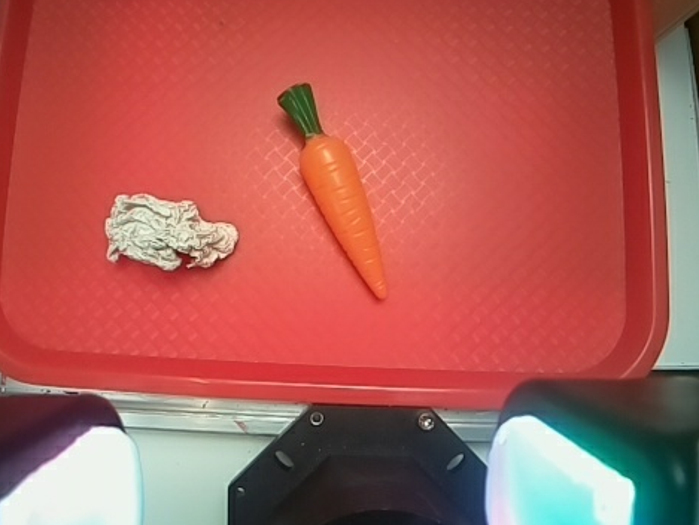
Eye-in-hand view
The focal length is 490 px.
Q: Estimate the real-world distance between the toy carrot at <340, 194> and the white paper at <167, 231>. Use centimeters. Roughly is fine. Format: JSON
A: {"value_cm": 10}
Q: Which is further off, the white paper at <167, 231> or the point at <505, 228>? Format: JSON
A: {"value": "point at <505, 228>"}
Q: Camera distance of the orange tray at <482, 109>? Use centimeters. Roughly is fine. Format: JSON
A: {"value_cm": 31}
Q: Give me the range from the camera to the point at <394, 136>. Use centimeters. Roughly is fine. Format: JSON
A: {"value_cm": 30}
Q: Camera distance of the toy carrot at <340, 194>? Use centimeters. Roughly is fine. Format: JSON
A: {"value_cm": 28}
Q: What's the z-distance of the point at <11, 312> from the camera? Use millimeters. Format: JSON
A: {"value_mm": 277}
